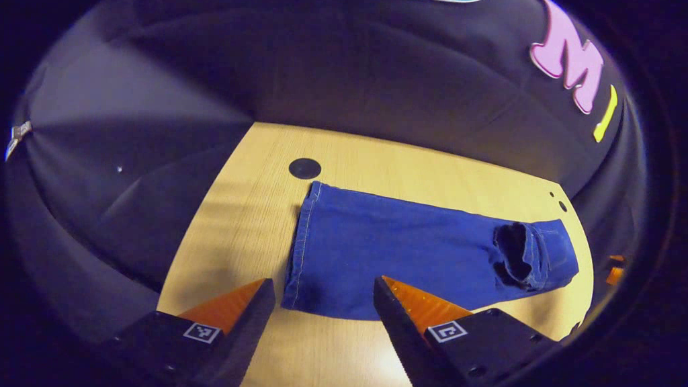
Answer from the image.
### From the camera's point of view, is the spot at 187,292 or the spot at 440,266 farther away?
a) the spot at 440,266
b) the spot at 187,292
a)

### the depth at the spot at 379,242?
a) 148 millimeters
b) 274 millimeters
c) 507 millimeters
b)

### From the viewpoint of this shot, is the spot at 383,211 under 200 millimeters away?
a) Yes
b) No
b)

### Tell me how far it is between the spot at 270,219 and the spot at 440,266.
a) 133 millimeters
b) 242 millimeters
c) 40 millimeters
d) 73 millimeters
b)

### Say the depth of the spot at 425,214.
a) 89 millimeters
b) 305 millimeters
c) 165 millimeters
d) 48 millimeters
b)

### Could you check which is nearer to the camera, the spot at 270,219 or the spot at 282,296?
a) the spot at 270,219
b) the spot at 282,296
b)

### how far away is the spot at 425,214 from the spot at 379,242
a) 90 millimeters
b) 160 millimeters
a)

